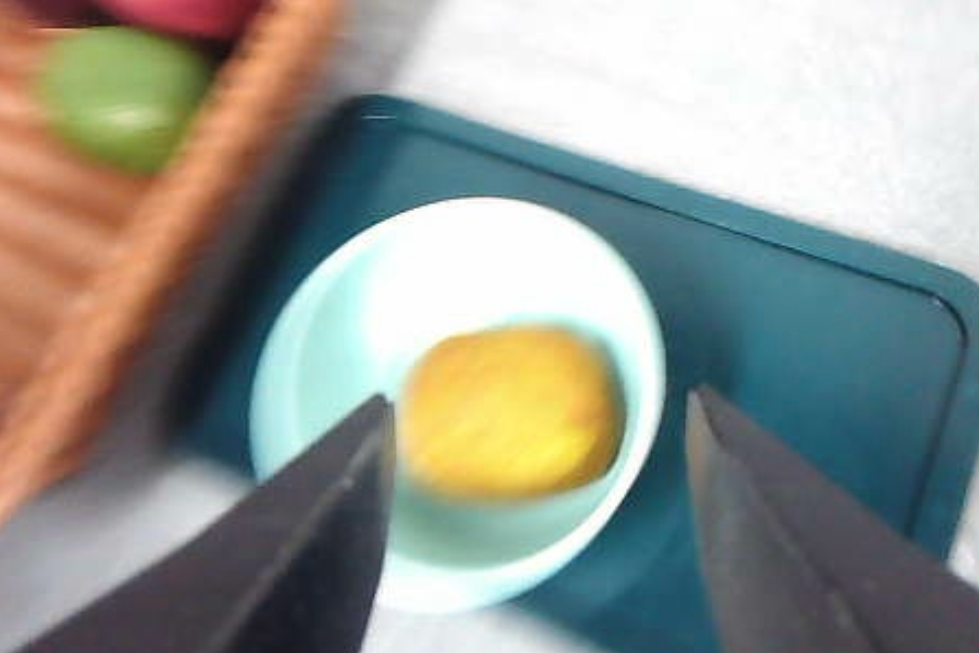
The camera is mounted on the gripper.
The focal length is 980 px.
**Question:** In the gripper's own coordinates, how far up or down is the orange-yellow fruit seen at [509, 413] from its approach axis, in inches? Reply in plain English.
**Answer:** Move 3.9 in down.

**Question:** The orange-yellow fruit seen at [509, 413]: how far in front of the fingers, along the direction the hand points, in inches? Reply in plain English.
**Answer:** 5.9 in from the fingertips.

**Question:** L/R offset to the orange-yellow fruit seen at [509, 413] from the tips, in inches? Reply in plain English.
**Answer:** Approximately 0.4 in to the left.

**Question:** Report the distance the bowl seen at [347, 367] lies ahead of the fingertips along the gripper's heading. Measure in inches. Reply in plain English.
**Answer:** 7.1 in along the approach axis.

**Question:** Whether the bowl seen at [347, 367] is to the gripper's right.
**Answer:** No.

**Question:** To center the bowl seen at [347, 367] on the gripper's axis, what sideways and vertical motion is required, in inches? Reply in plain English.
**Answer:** Shift 2.5 in to the left and 4.0 in down.

